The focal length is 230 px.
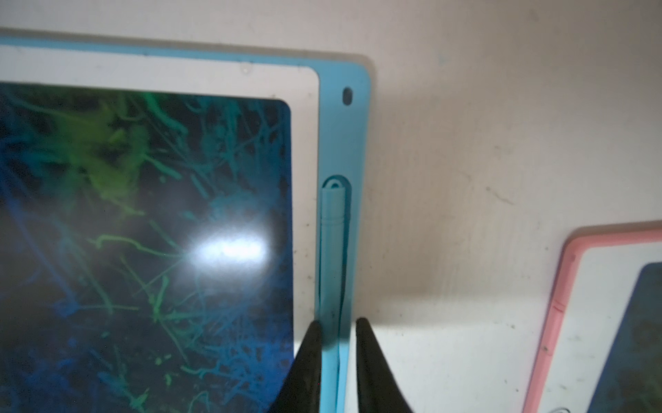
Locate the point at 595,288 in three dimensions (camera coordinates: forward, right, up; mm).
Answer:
(99, 112, -34)

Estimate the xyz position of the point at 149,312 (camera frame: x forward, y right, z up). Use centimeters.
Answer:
(9.1, -7.2, -4.0)

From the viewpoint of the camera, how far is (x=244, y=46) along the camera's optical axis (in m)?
0.070

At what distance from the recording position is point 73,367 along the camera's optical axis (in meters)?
0.096

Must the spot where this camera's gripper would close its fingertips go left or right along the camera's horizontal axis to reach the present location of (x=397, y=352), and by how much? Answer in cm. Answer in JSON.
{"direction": "right", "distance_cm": 3.0}

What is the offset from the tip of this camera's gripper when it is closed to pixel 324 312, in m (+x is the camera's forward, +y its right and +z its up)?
(0.001, -0.004, 0.009)

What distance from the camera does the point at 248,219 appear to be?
0.084m

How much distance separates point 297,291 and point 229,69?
3.01 inches

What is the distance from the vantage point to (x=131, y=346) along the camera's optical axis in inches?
3.75

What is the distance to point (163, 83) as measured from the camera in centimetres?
6.9

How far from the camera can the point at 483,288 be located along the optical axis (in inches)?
3.92

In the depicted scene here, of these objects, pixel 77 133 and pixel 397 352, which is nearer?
pixel 77 133

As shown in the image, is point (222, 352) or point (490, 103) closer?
point (490, 103)

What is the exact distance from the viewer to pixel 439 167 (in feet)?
0.275

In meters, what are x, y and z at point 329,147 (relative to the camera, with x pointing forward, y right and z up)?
(0.078, -0.001, 0.018)

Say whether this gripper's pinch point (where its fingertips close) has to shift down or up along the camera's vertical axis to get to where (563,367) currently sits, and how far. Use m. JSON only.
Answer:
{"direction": "down", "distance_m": 0.023}

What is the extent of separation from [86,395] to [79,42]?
0.130 metres

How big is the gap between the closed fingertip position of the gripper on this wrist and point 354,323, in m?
0.011

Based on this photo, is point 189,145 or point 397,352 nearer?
point 189,145

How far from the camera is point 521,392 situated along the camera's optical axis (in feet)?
0.384

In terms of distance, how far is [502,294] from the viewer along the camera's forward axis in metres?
0.101

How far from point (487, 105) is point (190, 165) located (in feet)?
0.333

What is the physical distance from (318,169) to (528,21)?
7.9 cm

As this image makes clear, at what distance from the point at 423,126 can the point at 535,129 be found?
1.59 inches

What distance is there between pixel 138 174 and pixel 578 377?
21.0 centimetres
